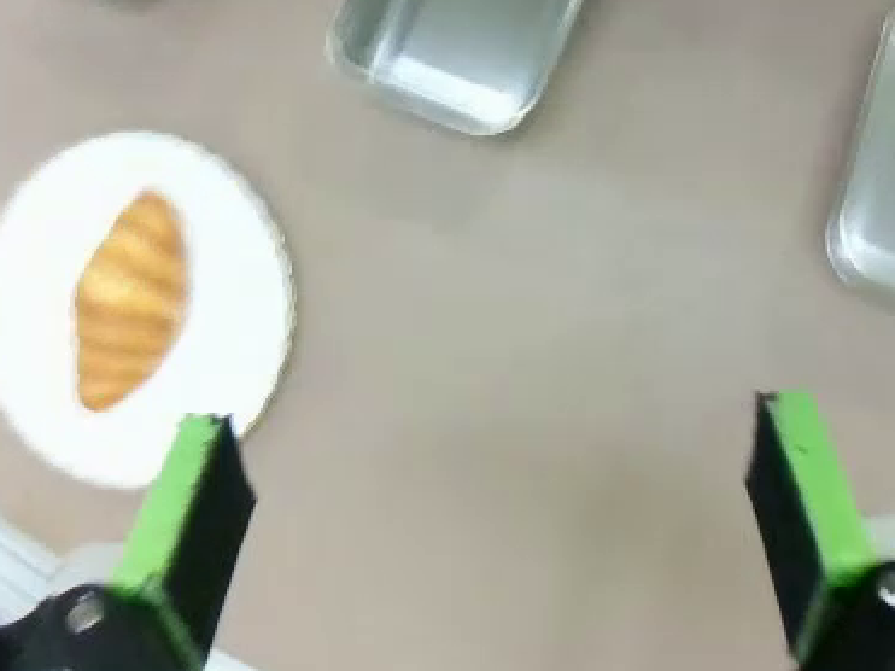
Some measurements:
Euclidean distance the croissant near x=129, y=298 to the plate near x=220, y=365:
0.069 m.
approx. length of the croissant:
0.117 m.
